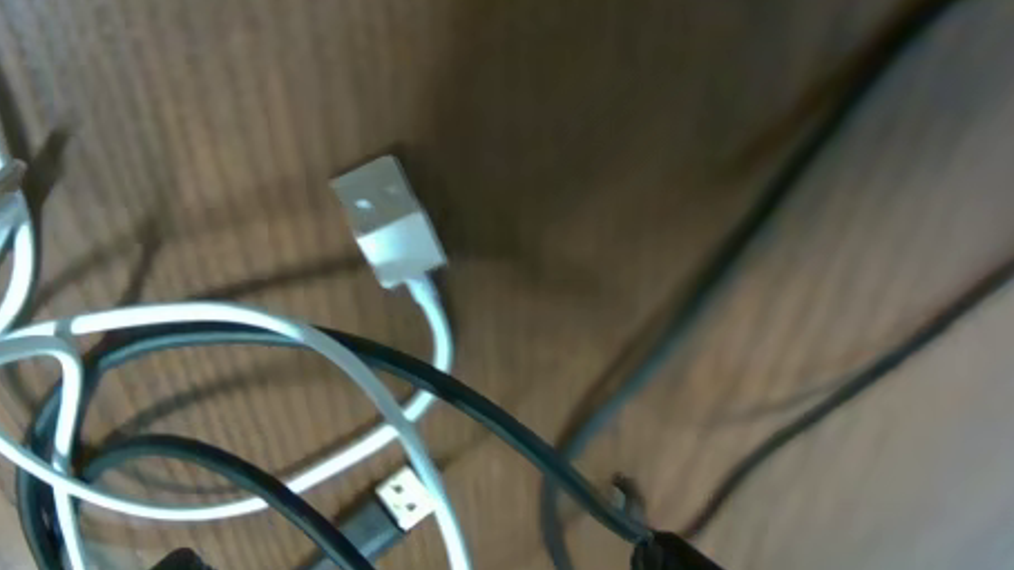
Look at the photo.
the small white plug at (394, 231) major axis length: 24 millimeters.
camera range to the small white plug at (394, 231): 140 millimeters.
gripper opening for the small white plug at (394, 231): 14 millimeters.
